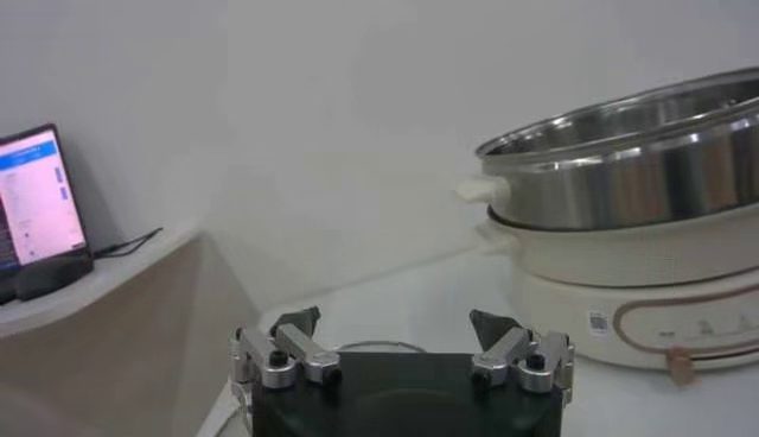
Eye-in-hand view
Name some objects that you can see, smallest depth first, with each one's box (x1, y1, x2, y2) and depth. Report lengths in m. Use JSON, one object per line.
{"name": "white electric cooking pot", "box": [458, 69, 759, 286], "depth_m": 0.289}
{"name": "laptop", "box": [0, 124, 91, 304], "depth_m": 0.696}
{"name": "black cable", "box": [93, 227, 164, 259], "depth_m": 0.728}

